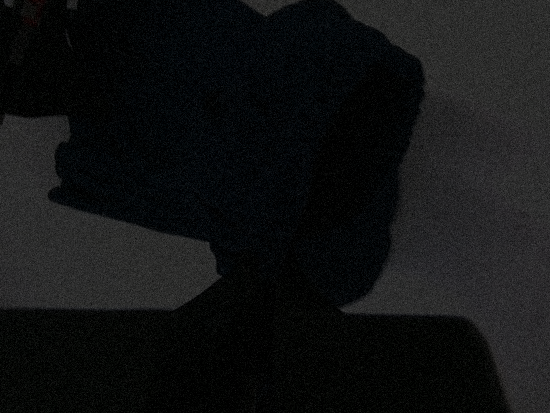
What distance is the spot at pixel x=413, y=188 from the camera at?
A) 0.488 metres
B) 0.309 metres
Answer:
B
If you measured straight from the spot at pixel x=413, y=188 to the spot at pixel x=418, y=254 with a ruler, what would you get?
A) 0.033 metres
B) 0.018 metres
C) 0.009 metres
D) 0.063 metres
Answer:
D
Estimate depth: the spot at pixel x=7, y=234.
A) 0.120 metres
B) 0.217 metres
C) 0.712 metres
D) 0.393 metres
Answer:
D
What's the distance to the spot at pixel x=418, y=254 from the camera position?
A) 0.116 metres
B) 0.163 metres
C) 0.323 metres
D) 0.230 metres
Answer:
C
